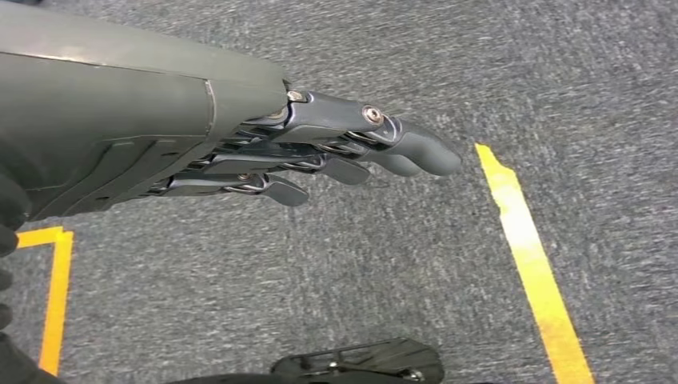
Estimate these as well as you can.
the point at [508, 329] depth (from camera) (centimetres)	30
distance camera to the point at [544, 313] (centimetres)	30
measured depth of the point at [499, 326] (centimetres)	30
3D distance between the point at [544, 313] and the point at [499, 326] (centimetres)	4
